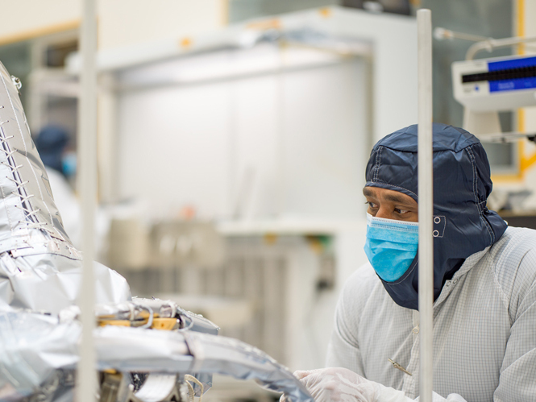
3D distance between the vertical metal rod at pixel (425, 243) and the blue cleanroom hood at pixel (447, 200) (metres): 0.42
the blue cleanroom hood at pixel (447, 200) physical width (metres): 0.22
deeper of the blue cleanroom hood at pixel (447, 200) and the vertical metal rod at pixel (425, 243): blue cleanroom hood
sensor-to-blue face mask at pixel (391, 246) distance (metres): 2.27
